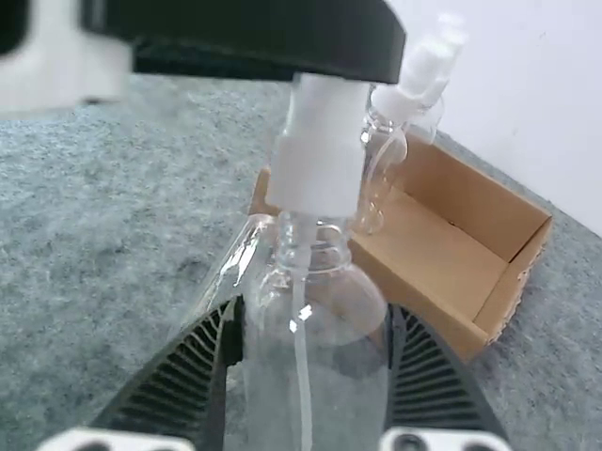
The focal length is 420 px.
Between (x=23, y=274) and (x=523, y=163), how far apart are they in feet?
1.504

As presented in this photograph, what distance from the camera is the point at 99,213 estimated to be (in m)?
0.253

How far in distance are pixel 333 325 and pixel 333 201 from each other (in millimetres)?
35

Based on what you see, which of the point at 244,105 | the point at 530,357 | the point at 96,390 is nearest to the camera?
the point at 96,390

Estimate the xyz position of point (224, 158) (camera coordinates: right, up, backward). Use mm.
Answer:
(-65, 52, -323)

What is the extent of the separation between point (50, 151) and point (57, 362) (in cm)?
15.0

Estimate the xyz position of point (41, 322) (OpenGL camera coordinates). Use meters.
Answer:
(-0.126, -0.045, -0.200)

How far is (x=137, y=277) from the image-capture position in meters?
0.230

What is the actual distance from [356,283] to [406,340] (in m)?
0.020

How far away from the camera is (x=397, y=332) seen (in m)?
0.114

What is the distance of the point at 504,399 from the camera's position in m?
0.238

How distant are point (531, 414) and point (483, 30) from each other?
0.375 meters

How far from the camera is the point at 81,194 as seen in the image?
260mm

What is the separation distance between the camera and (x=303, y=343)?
0.115 meters

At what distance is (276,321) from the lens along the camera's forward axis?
116 millimetres

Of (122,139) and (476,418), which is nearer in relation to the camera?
(476,418)

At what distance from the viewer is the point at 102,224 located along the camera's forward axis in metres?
0.248

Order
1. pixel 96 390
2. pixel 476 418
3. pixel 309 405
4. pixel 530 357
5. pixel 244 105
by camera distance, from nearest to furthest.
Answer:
pixel 476 418 → pixel 309 405 → pixel 96 390 → pixel 530 357 → pixel 244 105

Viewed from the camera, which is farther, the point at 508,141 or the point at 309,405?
the point at 508,141

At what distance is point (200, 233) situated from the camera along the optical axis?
263mm

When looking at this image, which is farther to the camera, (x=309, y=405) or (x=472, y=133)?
(x=472, y=133)

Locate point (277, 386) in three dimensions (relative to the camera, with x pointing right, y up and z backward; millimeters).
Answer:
(-9, -46, -123)

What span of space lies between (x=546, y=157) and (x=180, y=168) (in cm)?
36.6
